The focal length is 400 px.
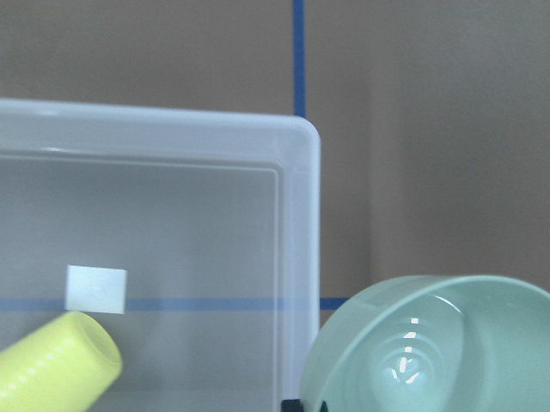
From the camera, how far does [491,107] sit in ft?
1.18

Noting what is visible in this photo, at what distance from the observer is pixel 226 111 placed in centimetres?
32.5

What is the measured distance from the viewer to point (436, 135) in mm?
351

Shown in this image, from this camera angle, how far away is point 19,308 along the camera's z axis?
0.30 meters

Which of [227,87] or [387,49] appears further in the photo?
[387,49]

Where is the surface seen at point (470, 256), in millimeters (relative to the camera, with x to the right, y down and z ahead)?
(172, 43, 351)

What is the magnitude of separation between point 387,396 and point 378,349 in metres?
0.02

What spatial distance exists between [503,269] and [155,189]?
12.13 inches

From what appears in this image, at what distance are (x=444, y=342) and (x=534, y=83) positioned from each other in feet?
0.96

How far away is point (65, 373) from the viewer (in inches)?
9.94

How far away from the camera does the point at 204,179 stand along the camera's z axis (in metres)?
0.32

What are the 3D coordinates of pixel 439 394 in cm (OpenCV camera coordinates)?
(8.3, 9.5, 20.1)

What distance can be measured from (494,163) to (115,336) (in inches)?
13.88

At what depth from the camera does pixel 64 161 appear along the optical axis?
0.30m

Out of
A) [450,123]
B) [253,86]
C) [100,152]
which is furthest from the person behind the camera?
[450,123]

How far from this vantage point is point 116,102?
0.31 metres

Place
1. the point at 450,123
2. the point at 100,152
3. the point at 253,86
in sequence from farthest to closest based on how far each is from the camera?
the point at 450,123 → the point at 253,86 → the point at 100,152

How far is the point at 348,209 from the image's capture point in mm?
337

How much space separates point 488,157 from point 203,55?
26.5 cm

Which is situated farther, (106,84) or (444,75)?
(444,75)

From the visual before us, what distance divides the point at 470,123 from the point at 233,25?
0.736 feet

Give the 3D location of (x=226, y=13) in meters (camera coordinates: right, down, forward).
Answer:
(-0.040, -0.161, 0.330)

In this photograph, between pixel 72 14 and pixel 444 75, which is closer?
pixel 72 14
